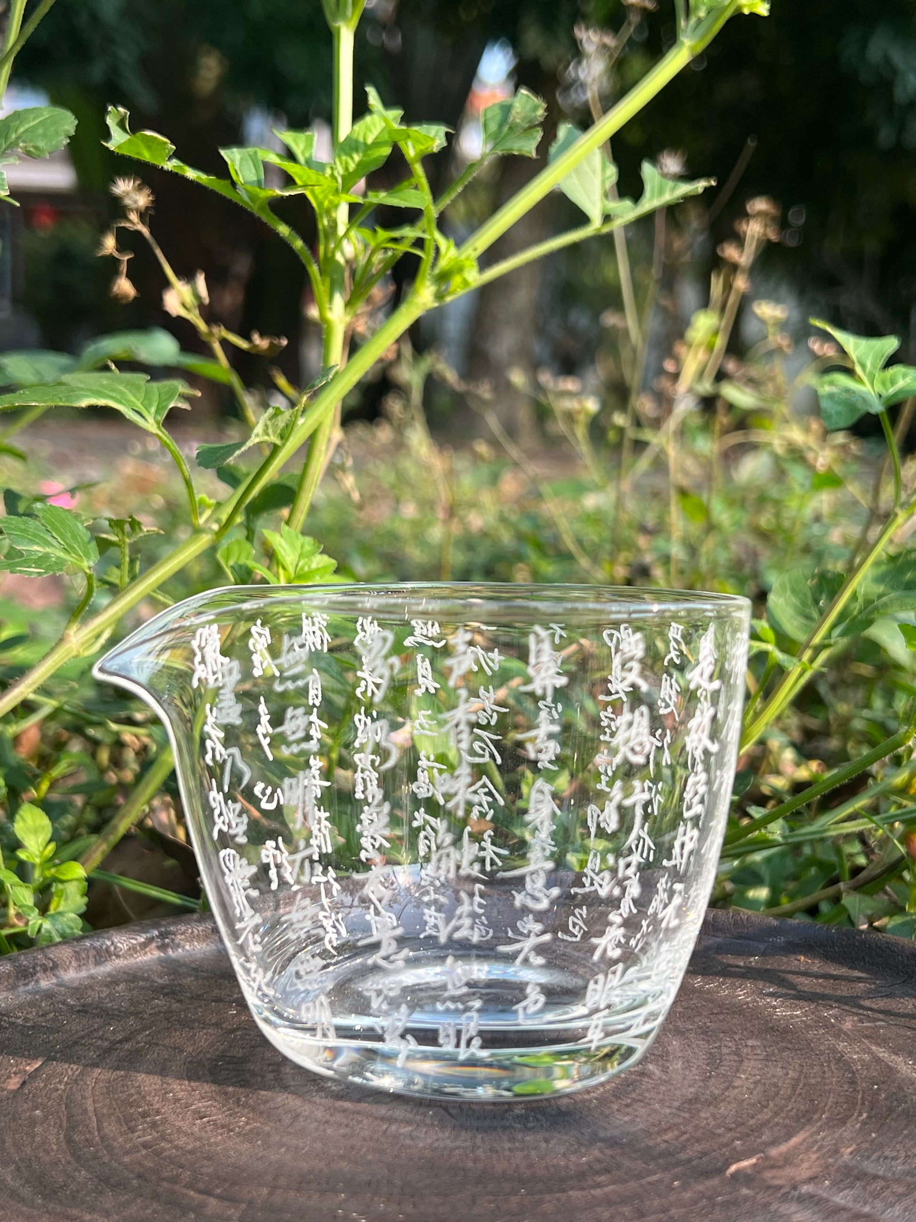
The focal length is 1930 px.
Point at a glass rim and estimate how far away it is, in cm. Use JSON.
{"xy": [445, 606], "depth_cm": 31.9}
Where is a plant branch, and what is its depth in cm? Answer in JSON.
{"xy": [130, 809], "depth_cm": 44.3}
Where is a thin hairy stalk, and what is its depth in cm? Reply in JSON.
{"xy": [335, 285], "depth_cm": 39.1}
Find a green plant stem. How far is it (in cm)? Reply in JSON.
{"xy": [840, 887], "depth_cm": 46.0}
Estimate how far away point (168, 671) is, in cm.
33.8
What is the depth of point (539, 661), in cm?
32.1
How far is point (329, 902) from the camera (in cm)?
33.9
